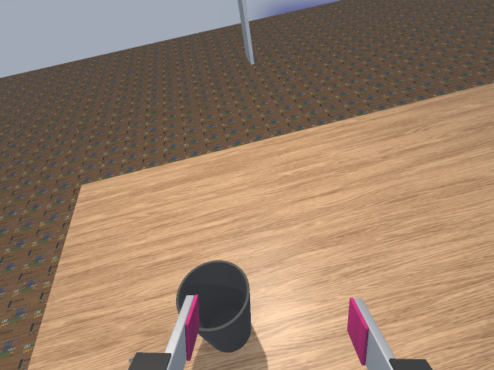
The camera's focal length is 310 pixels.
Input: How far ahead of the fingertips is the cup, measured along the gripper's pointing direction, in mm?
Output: 233 mm
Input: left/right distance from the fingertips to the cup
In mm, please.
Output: 62 mm to the left
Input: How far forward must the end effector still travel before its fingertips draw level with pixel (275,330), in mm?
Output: 212 mm
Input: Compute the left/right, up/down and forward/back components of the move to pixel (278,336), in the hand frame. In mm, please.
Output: 21 mm to the right, 181 mm down, 204 mm forward
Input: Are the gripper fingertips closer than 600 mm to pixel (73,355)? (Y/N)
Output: Y
